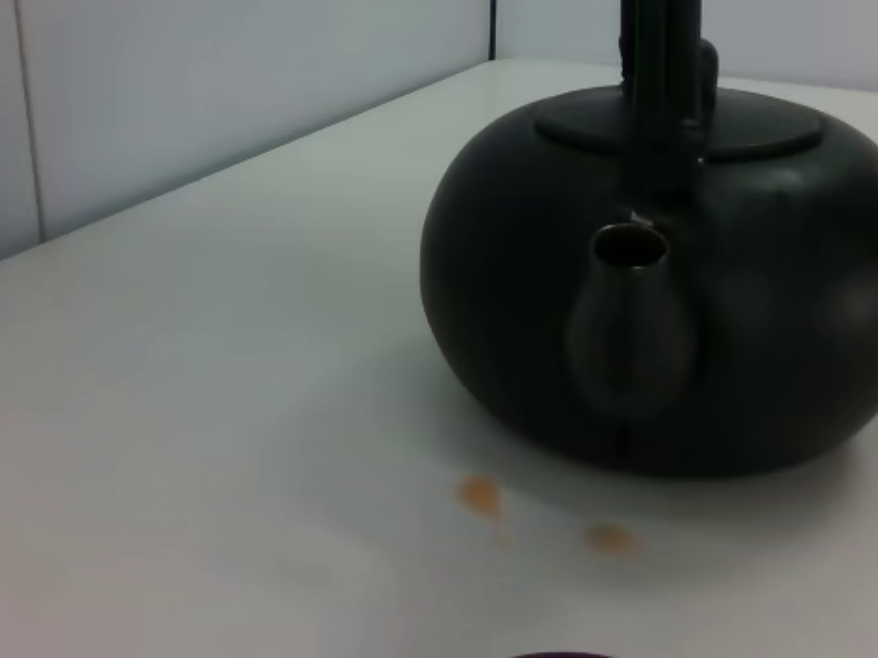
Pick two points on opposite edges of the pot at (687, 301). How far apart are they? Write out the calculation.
Actual span ≈ 11.9 cm
Edge pixels: (439, 347), (806, 106)
Span in pixels = √((806 - 439)² + (347 - 106)²) = 439 px
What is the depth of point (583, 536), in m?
0.287
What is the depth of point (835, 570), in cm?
27.1
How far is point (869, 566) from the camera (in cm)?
27.2
